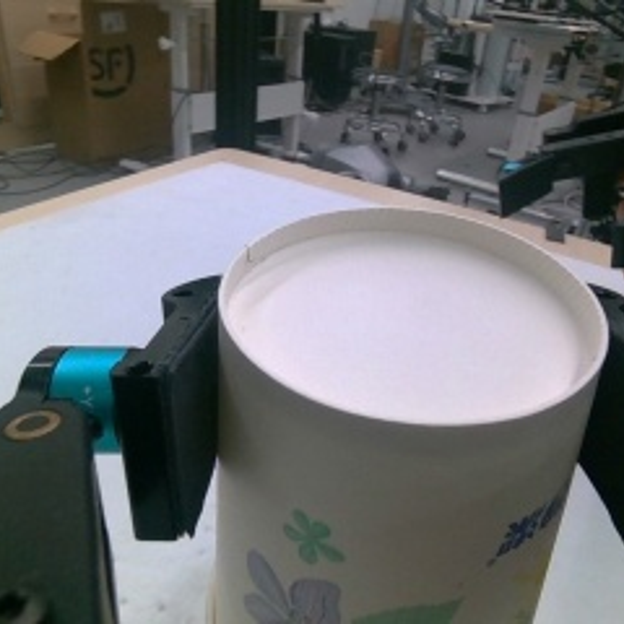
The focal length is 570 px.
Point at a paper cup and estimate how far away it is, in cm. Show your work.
Location: (412, 331)
Edge pixels: (222, 414), (586, 421)
Size in pixels = sqrt((586 - 222)^2 + (421 - 414)^2) = 364 px
True size ≈ 5.2 cm
Depth = focal length * true size / size in pixels = 570 * 5.2 / 364 = 8.1 cm
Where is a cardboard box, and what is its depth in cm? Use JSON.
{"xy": [105, 63], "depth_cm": 233.0}
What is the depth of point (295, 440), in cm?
7.5
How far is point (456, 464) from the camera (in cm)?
7.1
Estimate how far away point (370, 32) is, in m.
4.45
